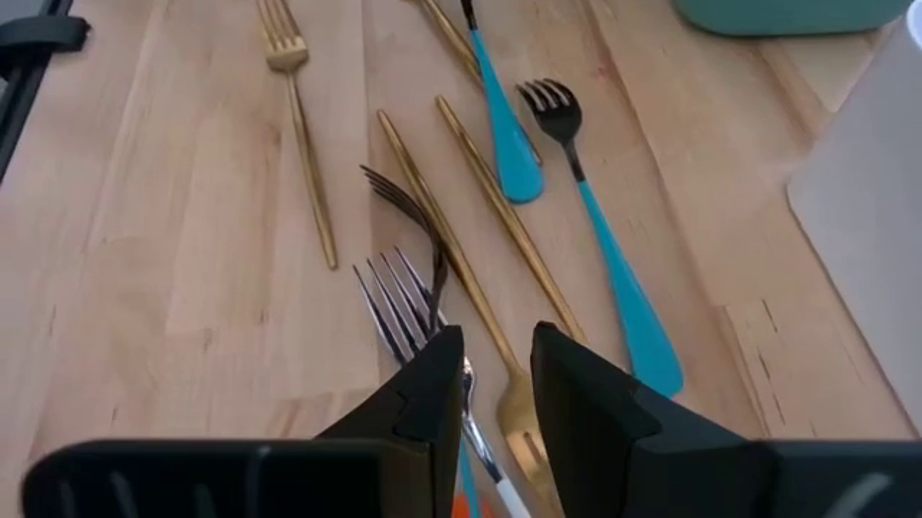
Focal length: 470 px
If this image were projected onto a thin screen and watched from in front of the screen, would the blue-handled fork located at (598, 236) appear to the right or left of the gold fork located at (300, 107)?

right

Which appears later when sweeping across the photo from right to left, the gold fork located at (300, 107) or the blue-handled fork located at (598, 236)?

the gold fork

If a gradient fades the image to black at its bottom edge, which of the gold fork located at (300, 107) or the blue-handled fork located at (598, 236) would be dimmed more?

the blue-handled fork

